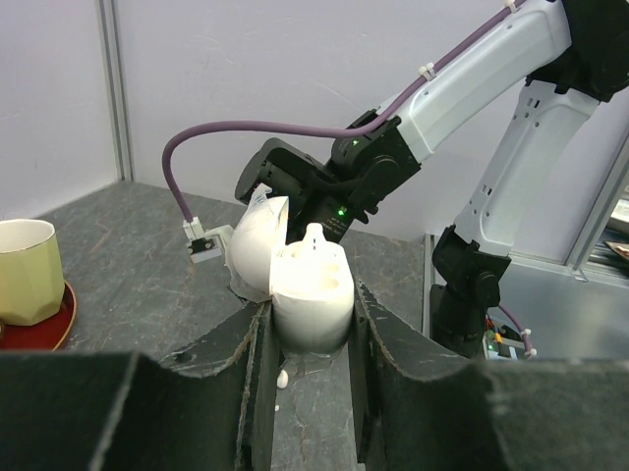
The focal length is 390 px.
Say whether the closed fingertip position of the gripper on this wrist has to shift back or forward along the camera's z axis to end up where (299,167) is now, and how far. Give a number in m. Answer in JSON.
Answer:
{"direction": "forward", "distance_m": 0.209}

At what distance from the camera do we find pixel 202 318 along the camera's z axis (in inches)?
20.44

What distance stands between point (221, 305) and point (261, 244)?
452mm

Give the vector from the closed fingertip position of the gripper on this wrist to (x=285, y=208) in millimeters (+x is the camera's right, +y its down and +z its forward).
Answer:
(-12, -30, -1)

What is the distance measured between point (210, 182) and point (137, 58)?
0.984 ft

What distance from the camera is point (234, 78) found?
78.1cm

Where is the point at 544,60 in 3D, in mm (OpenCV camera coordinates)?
(205, -162, 348)

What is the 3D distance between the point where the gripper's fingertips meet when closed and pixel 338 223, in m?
0.237

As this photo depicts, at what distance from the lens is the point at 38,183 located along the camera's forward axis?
729mm

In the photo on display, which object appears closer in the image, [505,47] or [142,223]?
[505,47]

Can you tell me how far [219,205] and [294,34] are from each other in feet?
1.234

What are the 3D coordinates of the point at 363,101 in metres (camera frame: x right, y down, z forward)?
(0.083, -0.261, 0.739)

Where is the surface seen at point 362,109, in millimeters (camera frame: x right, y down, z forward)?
(81, -248, 746)

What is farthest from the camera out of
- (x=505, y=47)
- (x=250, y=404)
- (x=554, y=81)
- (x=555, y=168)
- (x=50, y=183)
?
(x=50, y=183)

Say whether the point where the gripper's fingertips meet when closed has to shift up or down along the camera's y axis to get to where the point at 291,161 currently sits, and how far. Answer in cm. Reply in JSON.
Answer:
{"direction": "up", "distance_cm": 8.8}

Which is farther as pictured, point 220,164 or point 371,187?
point 220,164

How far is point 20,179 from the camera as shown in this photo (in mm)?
690

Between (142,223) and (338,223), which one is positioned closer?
(338,223)

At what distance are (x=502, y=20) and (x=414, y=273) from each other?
426 millimetres

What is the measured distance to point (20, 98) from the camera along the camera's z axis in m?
0.659

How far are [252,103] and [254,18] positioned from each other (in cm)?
15.7

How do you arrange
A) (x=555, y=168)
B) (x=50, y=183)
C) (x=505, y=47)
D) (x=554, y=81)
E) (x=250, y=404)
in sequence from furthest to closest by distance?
(x=50, y=183) > (x=555, y=168) > (x=554, y=81) > (x=505, y=47) > (x=250, y=404)

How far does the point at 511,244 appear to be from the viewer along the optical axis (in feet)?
1.514

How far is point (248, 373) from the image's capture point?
0.231ft

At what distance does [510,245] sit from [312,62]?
1.647 feet

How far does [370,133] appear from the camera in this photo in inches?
14.00

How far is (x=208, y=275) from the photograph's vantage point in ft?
1.990
